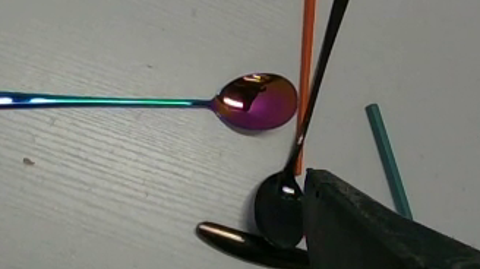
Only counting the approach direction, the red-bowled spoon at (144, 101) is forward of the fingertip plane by 16.8 centimeters.
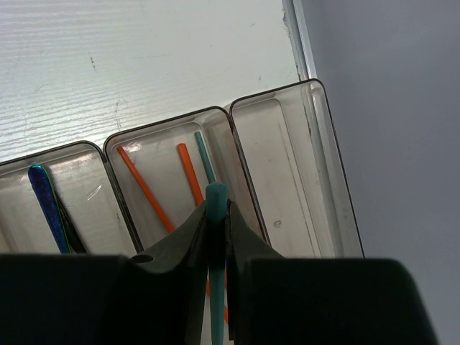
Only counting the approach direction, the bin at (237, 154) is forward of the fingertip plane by 8.9 centimeters.
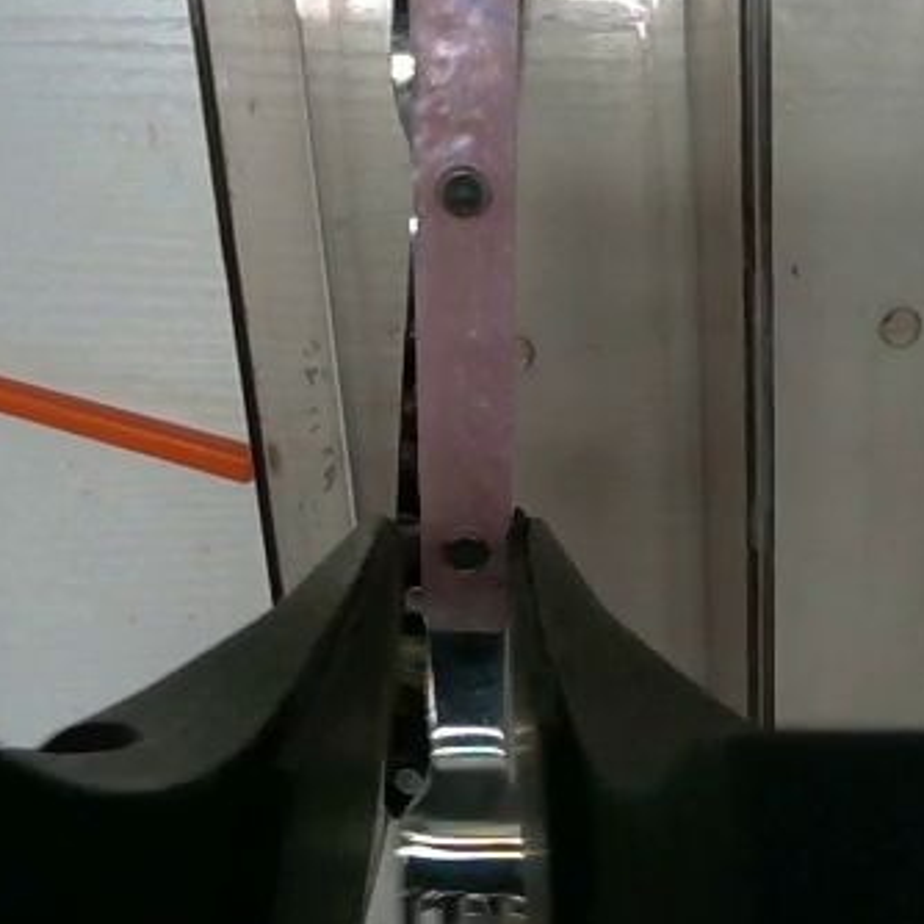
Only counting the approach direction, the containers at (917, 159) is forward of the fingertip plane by 9.1 centimeters.
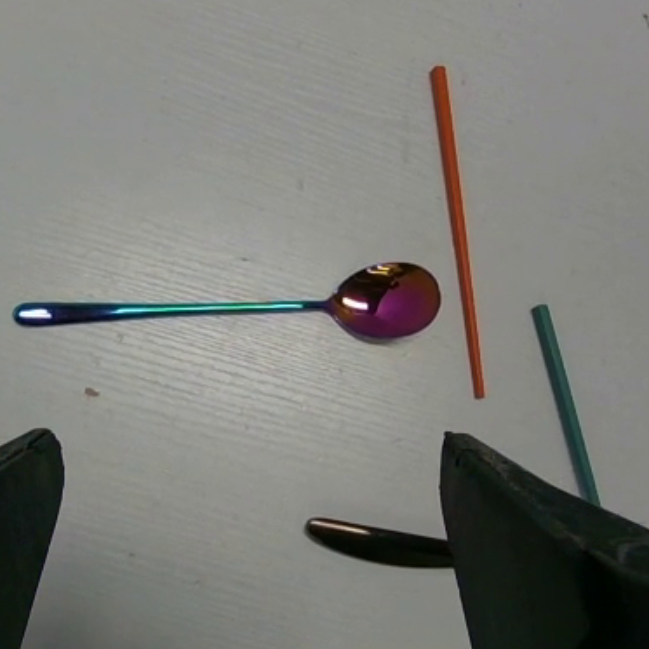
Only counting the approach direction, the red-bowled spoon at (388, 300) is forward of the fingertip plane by 16.2 centimeters.
